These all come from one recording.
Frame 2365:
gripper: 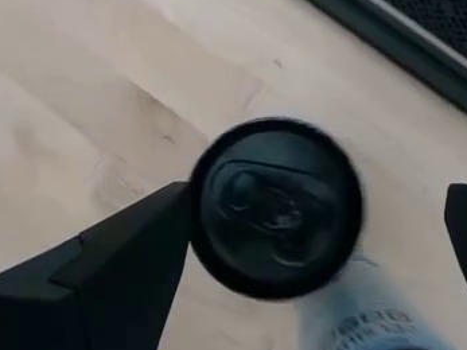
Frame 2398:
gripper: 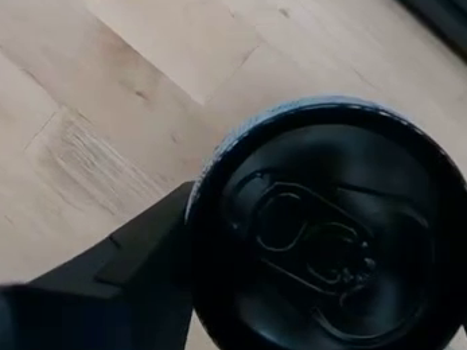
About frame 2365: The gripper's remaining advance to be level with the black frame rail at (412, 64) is 17.4 centimetres.
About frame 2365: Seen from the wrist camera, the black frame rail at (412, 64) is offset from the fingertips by 7.3 centimetres to the right.
